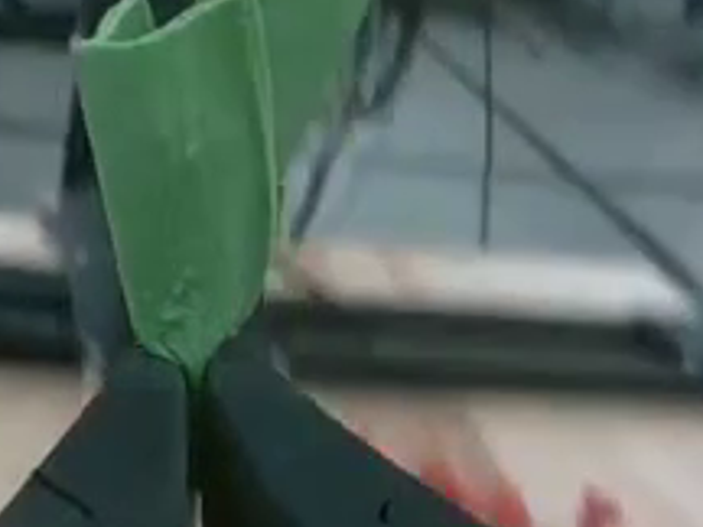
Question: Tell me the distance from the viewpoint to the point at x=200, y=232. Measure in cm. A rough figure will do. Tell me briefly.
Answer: Close to 10 cm.

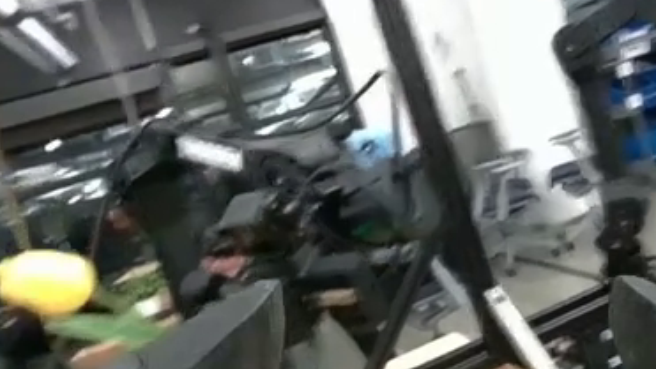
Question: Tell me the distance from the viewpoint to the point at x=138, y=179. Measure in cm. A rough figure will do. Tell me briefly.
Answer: Close to 66 cm.

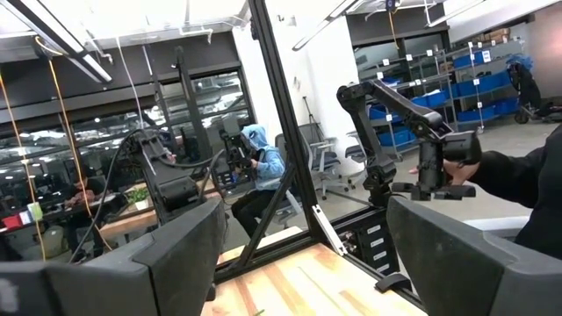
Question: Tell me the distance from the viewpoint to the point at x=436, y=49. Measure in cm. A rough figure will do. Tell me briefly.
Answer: Close to 537 cm.

